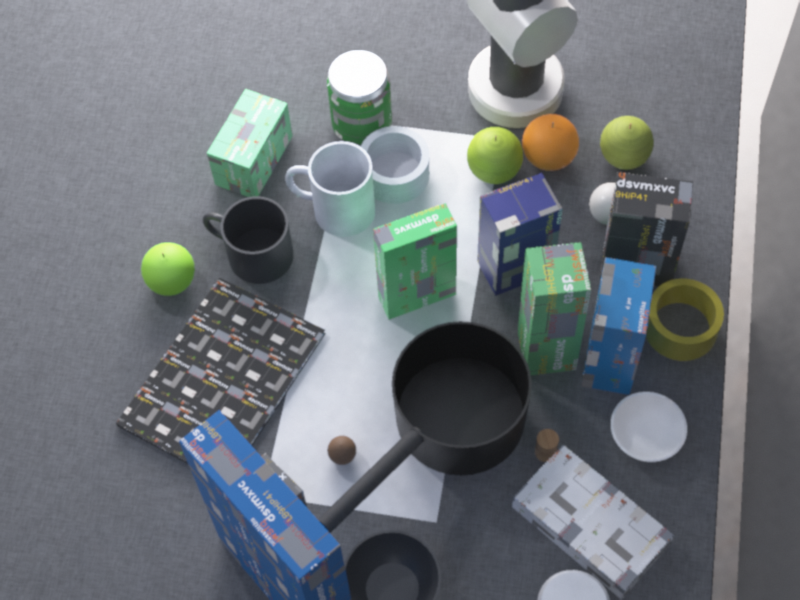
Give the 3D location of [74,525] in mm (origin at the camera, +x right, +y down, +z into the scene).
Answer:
(-401, 278, 1722)

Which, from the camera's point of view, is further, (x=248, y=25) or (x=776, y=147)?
(x=776, y=147)

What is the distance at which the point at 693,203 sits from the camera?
6.315 ft

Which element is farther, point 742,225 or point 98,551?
point 742,225

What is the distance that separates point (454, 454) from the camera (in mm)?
1677

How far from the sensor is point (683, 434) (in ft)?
5.679

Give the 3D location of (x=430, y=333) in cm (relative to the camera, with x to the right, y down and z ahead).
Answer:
(3.8, 4.2, 174.0)

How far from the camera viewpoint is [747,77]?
2.904 metres

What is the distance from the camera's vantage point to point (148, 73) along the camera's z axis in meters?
2.059

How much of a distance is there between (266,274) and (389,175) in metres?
0.237

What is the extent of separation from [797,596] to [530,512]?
449 millimetres

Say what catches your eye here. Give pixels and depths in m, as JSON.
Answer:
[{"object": "box", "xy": [416, 260], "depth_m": 1.744}]

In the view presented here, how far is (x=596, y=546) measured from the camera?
165.4 centimetres

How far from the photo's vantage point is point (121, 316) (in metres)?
1.863

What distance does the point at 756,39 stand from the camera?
9.684ft

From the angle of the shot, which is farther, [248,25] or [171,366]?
[248,25]

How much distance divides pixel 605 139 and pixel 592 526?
1.817 ft

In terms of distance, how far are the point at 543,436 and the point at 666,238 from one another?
0.966ft
